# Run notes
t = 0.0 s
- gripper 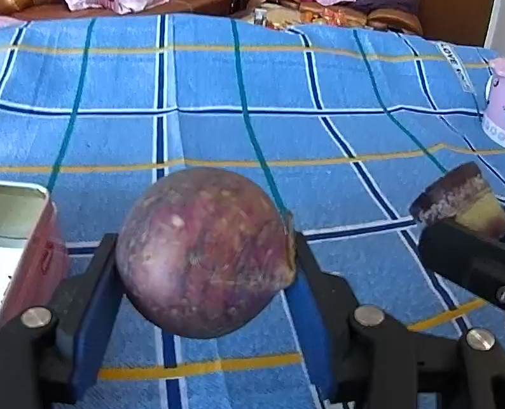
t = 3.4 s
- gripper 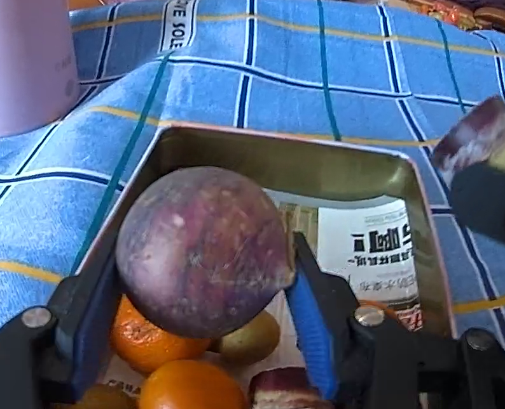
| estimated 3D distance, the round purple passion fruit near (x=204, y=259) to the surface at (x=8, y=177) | 21.5 cm |
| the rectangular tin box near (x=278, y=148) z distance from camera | 22.5 cm |
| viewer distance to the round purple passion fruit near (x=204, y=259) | 9.2 cm |
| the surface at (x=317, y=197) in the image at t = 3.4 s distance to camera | 24.7 cm |
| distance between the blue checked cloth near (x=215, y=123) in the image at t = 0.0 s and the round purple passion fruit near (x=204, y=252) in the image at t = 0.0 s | 24.8 cm |
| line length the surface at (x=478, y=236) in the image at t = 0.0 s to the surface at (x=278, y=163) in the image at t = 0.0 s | 19.7 cm |
